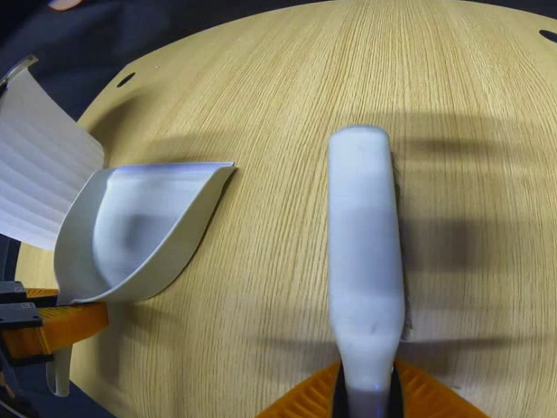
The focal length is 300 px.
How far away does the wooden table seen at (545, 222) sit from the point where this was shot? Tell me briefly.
11.7 cm from the camera.
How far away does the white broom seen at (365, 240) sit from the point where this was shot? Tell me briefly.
11.1 cm from the camera.
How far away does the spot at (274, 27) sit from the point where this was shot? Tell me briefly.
34.4 cm from the camera.
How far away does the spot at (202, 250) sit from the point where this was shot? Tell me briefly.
20.4 cm from the camera.
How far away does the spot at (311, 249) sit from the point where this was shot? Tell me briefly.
17.2 cm from the camera.
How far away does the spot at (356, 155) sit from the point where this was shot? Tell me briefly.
12.9 cm from the camera.
